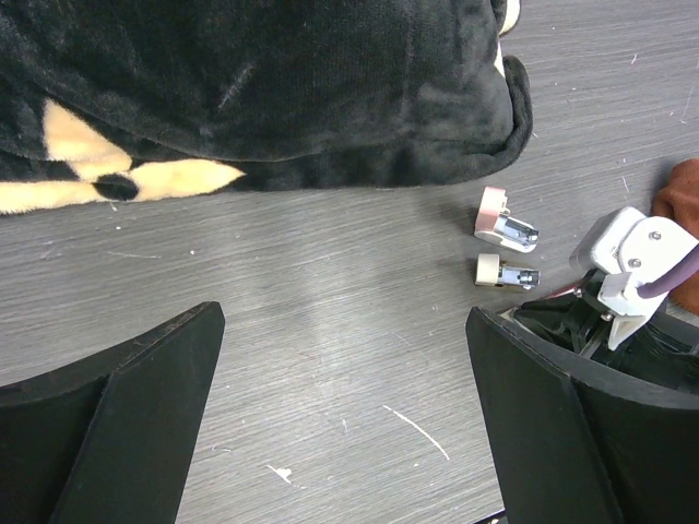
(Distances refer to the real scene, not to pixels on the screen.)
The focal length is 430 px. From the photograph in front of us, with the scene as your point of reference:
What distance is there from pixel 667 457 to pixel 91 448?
0.294ft

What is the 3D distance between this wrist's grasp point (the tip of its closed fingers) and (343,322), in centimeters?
21.1

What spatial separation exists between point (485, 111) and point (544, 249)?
0.169 m

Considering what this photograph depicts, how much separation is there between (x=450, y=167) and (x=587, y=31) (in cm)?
26.0

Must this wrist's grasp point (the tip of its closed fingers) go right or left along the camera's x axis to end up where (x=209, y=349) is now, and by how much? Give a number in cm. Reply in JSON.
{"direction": "left", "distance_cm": 4.2}

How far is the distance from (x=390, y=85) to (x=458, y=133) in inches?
3.46

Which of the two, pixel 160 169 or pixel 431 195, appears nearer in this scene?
pixel 160 169

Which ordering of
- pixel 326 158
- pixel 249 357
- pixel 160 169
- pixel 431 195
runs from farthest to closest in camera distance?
pixel 431 195 → pixel 249 357 → pixel 326 158 → pixel 160 169

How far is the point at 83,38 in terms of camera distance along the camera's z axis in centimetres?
18.6

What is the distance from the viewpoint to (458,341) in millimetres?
382

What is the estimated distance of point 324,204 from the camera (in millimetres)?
359

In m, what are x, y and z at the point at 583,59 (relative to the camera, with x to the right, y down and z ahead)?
(0.242, -0.210, 0.437)

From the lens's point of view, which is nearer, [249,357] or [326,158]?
[326,158]

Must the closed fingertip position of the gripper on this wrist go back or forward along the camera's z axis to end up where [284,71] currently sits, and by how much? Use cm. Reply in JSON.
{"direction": "forward", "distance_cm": 7.5}

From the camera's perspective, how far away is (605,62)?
443mm

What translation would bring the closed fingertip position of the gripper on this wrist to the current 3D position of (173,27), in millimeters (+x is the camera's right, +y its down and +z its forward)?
(-78, -125, 44)

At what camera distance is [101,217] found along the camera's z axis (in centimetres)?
31.6

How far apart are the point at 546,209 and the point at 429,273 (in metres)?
0.140

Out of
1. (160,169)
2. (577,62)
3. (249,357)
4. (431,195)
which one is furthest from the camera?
(577,62)

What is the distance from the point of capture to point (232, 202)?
1.118 ft

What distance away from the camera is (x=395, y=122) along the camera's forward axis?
290mm

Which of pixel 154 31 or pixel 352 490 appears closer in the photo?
pixel 154 31

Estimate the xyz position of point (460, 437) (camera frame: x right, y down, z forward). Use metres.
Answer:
(0.098, 0.154, 0.378)

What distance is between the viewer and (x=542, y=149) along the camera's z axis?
41.7 centimetres

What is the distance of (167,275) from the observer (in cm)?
32.6

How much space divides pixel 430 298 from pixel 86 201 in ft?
0.909

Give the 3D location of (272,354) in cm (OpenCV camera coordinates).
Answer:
(-6.1, 7.2, 34.2)
